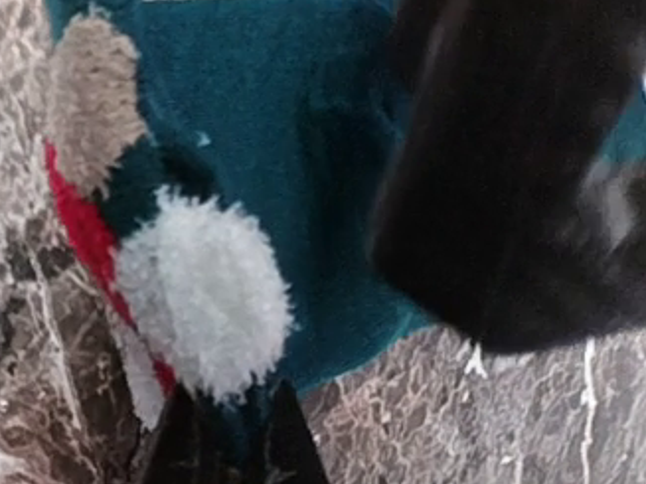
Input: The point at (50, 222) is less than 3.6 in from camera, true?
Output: No.
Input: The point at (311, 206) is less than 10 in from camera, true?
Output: Yes.
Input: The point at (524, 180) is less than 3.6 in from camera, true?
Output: Yes.
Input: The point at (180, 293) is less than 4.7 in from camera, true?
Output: Yes.
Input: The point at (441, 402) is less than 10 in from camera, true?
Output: Yes.
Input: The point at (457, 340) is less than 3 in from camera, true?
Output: No.
